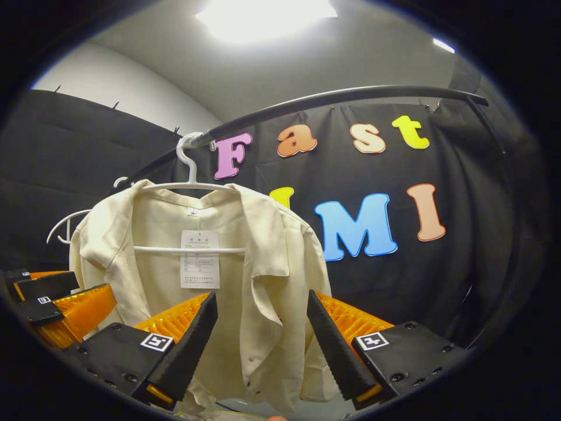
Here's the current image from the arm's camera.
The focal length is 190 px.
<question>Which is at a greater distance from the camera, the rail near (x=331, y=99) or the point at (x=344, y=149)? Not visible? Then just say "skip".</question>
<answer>The point at (x=344, y=149)</answer>
